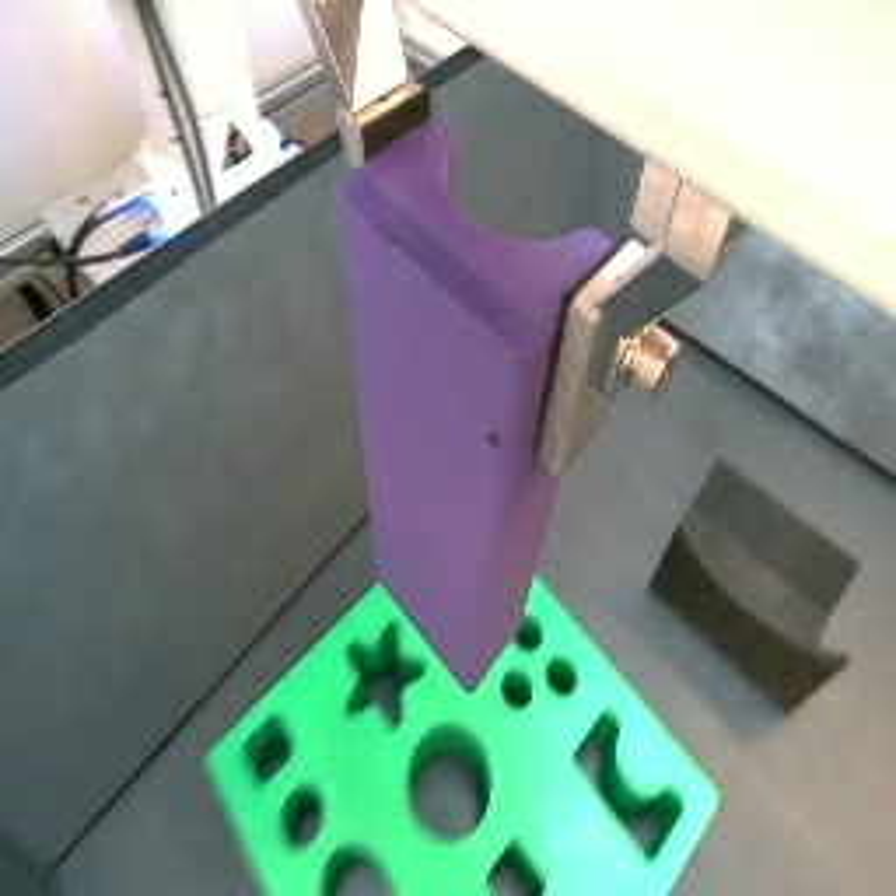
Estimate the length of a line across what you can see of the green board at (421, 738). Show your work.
Actual size ~ 28.8 cm
Edges: (225, 738), (670, 738)
Size in the image = 670 - 225 = 445 px
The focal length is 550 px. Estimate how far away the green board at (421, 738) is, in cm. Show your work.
Depth = focal length * actual size / size in the image = 550 * 28.8 / 445 = 35.6 cm
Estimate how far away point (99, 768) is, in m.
0.37
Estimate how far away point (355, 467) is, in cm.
47.7
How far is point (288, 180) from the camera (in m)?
0.45
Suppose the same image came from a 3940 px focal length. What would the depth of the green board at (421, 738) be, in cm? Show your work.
Depth = focal length * actual size / size in the image = 3940 * 28.8 / 445 = 255.0 cm
